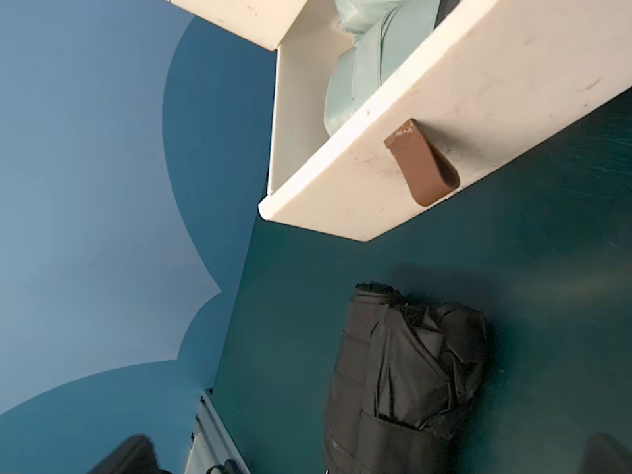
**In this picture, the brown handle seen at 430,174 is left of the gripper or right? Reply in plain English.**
The answer is right.

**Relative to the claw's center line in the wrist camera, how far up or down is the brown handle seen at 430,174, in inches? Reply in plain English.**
Looks like 0.7 in up.

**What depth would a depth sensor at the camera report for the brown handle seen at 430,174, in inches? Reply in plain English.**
7.6 in.

